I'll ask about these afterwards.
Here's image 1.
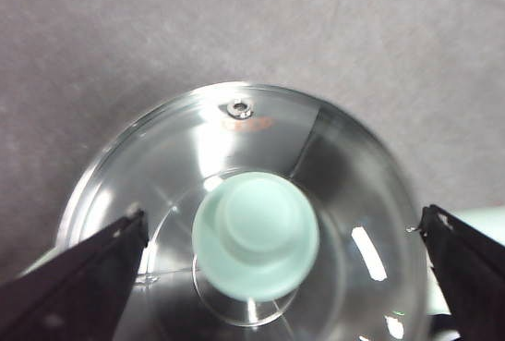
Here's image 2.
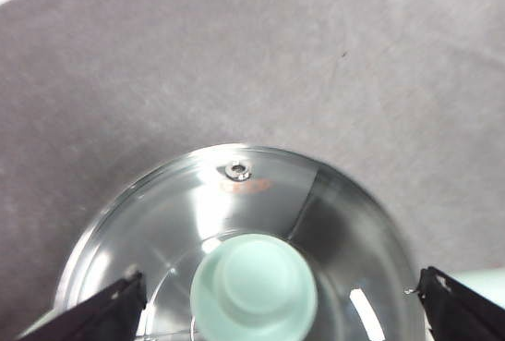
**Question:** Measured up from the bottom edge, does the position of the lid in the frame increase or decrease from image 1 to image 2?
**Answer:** Decrease

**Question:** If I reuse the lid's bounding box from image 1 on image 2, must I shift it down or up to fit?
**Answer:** Down

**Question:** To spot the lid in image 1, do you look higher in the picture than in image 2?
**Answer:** Yes

